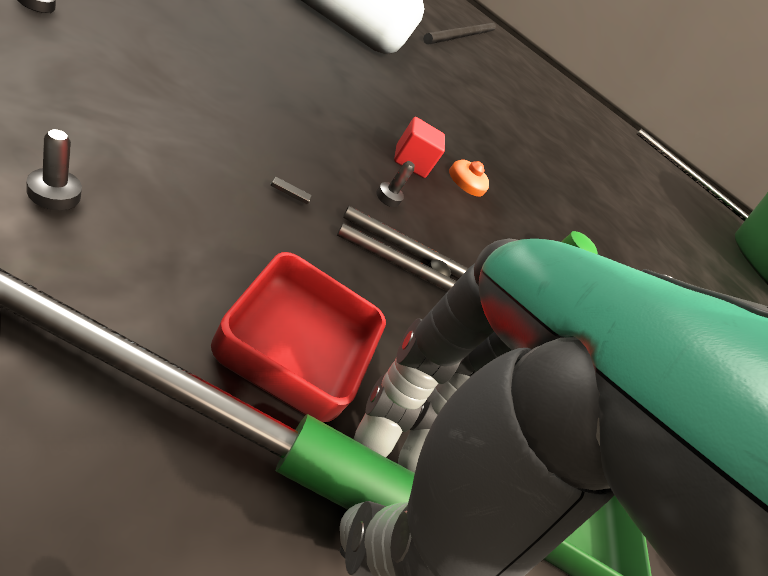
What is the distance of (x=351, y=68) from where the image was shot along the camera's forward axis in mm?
519

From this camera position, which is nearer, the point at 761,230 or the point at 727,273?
the point at 727,273

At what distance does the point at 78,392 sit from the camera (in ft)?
0.600

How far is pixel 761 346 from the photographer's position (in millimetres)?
70

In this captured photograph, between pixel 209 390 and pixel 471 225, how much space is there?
0.988 feet

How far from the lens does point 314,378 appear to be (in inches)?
9.35

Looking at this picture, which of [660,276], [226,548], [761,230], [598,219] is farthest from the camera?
[761,230]

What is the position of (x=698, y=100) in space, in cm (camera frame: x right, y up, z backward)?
(78.1, 46.6, -116.6)

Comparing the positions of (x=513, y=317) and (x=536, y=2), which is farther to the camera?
(x=536, y=2)

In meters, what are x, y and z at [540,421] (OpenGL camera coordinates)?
(0.030, -0.025, -0.090)

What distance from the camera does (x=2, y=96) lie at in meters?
0.254

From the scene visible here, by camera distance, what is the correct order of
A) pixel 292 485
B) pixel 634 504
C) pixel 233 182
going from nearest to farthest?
pixel 634 504 < pixel 292 485 < pixel 233 182

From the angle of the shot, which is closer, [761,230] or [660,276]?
[660,276]

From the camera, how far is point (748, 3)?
1036mm

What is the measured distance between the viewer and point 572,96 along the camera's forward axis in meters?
1.048

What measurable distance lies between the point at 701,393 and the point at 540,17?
1.328 metres

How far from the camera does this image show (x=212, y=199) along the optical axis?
0.935ft

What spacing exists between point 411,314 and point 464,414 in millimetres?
209

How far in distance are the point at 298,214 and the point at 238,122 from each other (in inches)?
3.71

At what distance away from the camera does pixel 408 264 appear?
329mm

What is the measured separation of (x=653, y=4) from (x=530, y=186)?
2.830 ft

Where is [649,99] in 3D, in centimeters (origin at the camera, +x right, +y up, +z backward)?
(67.5, 47.9, -119.4)

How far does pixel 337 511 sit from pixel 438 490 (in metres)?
0.116
